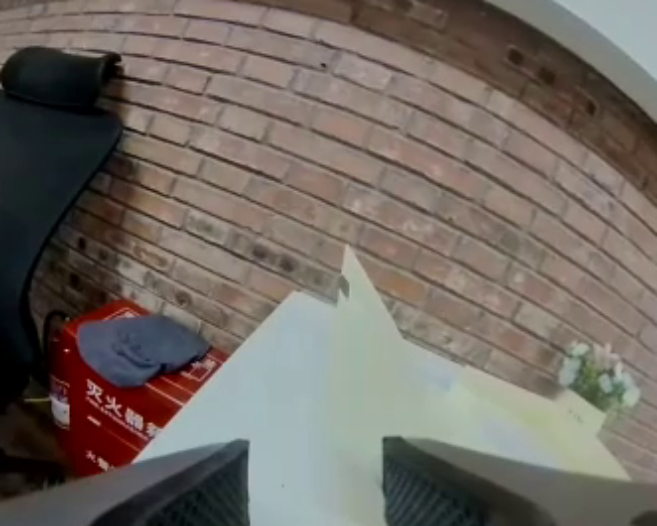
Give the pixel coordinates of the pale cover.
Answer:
(344, 368)

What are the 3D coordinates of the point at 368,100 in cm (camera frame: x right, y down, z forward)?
(8.0, -32.1, 56.2)

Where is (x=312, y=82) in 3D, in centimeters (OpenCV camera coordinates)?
(-2.8, -36.6, 56.8)

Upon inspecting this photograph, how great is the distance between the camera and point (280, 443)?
22.3 centimetres

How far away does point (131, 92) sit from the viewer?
60.6cm

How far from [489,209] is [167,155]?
69.4 centimetres

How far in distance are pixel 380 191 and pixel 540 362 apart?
52.7cm

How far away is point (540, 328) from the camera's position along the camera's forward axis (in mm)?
581

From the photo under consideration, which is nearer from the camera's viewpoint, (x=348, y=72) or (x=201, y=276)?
(x=348, y=72)

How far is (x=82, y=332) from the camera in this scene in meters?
0.487

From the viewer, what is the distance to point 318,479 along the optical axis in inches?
7.85

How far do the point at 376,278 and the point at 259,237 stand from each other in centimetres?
25.8

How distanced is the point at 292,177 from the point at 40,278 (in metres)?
0.866

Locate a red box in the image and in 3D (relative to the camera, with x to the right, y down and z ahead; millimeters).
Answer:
(114, 395), at (-444, 268, 495)

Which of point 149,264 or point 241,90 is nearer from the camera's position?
point 241,90

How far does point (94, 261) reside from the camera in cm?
67.7

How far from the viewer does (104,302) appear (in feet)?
2.269

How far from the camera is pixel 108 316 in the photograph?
57.4cm

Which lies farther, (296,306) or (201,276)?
(201,276)
